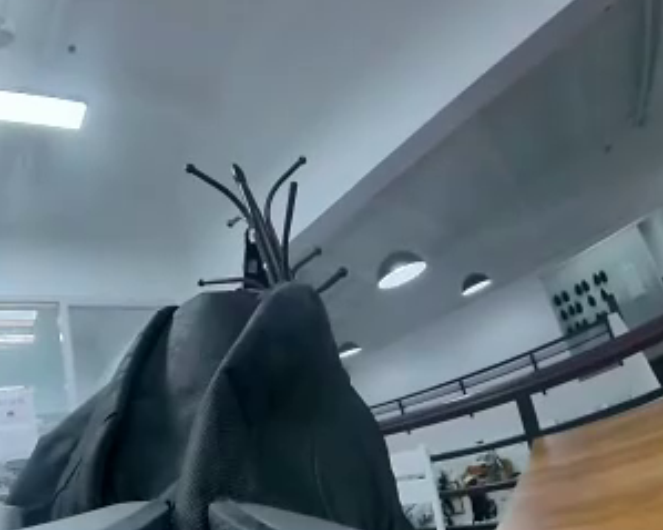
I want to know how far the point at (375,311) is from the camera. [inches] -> approximately 260.4 in
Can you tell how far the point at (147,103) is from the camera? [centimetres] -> approximately 219.1 cm
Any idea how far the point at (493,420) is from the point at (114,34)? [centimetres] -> approximately 699.8 cm
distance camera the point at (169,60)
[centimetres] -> approximately 208.5 cm
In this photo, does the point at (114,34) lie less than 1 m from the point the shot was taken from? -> no
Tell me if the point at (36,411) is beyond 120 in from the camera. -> no
